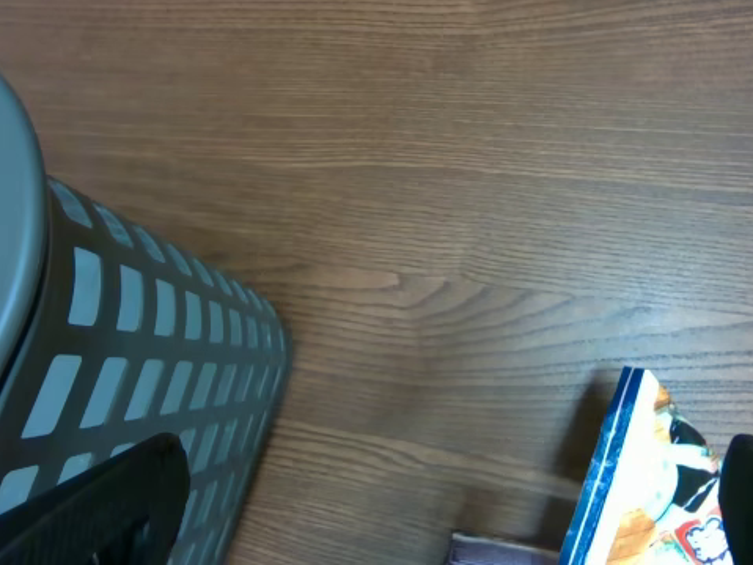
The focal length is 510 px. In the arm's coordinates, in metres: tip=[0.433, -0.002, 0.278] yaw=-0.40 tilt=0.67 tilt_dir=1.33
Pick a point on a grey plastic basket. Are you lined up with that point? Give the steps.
Grey plastic basket: pixel (113, 345)
Spot straight below the gripper: (491, 409)
Offset right in the image ≈ -0.129 m
Offset up in the image ≈ 0.028 m
Image right, in the arm's axes = (cos(yaw), sin(yaw)) = (cos(-0.40), sin(-0.40)) = (0.921, -0.389)
Image up, in the arm's axes = (-sin(yaw), cos(yaw)) = (0.389, 0.921)
Move = offset right × image right + offset up × image up = -0.129 × (0.921, -0.389) + 0.028 × (0.389, 0.921) = (-0.108, 0.076) m
Target = tip + move = (0.433, -0.002) + (-0.108, 0.076) = (0.325, 0.074) m
Length of the move = √((-0.108)² + 0.076²) = 0.132 m
Lined up (within 0.02 m)? 0.132 ≥ 0.02, so no
